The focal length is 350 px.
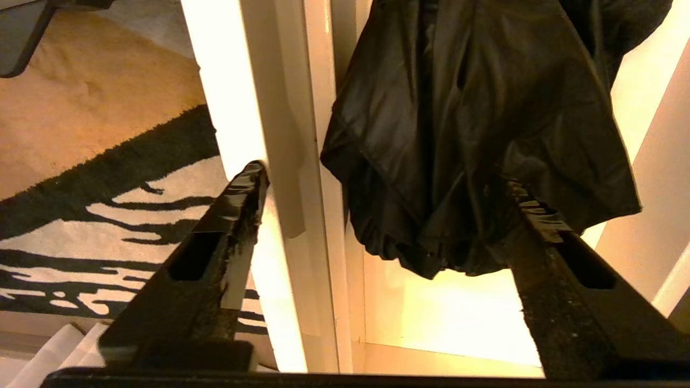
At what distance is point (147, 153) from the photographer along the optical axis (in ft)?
2.031

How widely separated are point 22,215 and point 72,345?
0.412 meters

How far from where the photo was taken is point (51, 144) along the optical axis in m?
0.651

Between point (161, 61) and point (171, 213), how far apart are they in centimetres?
29.7

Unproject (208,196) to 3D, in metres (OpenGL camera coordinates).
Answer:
(-0.257, -0.003, -0.653)

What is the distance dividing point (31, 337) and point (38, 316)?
0.299 ft

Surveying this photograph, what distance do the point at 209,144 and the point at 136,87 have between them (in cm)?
14.1

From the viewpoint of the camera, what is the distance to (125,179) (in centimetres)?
66.2

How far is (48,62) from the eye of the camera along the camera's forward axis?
1.831 ft

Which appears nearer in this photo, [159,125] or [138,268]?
[159,125]

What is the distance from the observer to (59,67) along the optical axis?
0.560m

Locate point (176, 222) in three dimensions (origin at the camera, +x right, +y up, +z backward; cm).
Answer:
(-34.1, -5.5, -69.8)

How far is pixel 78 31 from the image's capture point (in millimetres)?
521

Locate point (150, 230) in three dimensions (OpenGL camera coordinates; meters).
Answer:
(-0.408, -0.074, -0.725)

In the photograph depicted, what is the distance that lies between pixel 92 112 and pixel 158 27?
8.54 inches

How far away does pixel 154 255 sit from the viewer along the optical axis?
0.765m

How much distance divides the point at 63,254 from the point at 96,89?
49.2 cm

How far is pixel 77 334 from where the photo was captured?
0.983 m

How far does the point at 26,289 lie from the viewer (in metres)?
0.943

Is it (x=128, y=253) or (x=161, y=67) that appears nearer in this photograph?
(x=161, y=67)
